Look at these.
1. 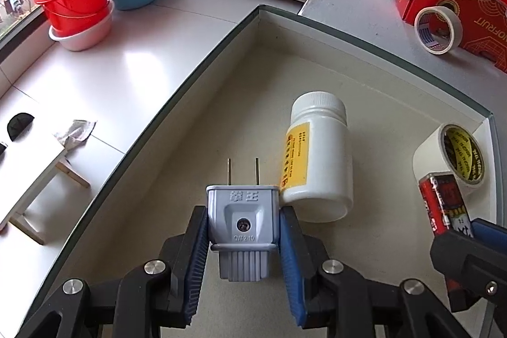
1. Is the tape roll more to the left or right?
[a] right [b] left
[a] right
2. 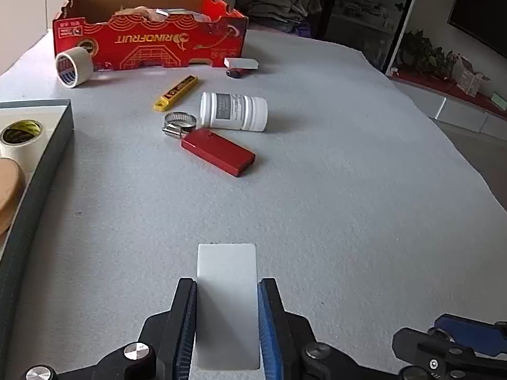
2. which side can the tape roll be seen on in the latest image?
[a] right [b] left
[b] left
